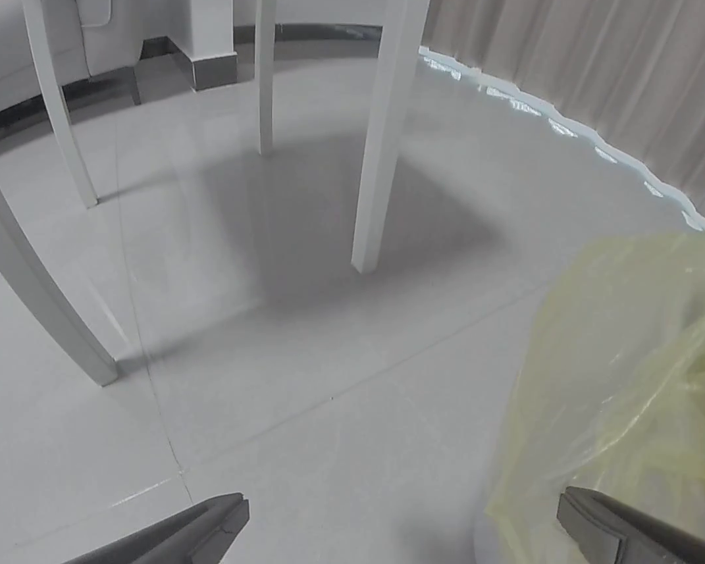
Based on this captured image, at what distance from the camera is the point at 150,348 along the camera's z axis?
350 mm

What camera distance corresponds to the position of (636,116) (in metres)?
0.909

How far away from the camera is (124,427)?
285 mm

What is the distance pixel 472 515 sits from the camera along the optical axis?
0.251 meters

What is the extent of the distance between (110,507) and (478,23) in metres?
1.919

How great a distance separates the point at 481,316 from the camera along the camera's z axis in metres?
0.419

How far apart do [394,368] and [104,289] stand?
1.261ft

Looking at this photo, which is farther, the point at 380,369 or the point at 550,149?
the point at 550,149

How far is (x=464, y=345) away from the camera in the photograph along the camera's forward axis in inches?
15.11

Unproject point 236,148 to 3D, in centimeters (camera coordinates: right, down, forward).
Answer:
(-23.7, -27.4, 67.3)

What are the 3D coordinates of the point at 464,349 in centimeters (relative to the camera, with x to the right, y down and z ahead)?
(13.1, 7.8, 38.0)

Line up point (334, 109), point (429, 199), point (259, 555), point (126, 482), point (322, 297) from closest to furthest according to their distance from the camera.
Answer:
point (259, 555) < point (126, 482) < point (322, 297) < point (429, 199) < point (334, 109)

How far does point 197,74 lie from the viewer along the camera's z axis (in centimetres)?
90.3

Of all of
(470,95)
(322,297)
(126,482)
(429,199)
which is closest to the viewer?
(126,482)

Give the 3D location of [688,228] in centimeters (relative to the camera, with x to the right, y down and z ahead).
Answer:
(106.2, -21.6, 78.7)

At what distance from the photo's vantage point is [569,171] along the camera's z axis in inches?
32.33

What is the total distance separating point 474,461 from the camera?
288 millimetres

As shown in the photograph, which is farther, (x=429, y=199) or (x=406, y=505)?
(x=429, y=199)

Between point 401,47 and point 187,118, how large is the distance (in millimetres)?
716

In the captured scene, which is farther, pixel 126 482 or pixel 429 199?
pixel 429 199

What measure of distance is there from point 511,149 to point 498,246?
0.491m

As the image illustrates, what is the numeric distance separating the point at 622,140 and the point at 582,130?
0.567ft

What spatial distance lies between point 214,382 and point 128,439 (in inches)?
4.09
